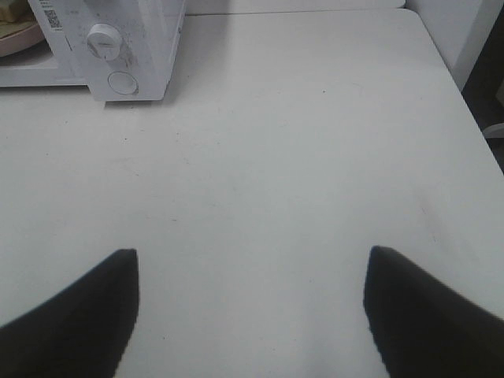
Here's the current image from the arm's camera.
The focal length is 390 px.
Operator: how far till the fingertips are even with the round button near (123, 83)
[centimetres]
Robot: Depth-wise, along the approach, the round button near (123, 83) lies in front of the fingers by 40.9 cm.
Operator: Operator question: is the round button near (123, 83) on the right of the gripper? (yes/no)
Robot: No
